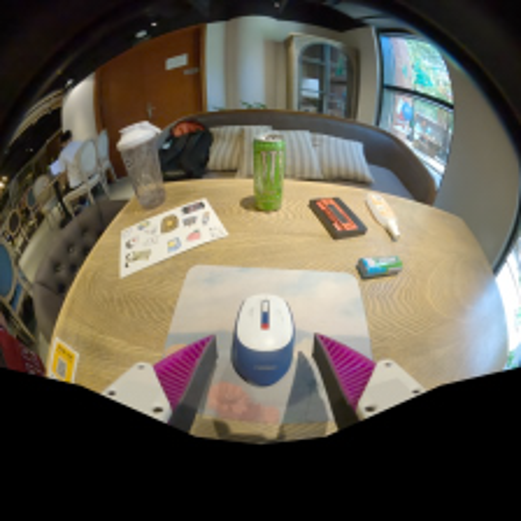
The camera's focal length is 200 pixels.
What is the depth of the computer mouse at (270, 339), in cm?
20.3
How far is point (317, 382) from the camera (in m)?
0.193
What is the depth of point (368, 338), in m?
0.225
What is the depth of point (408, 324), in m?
0.231
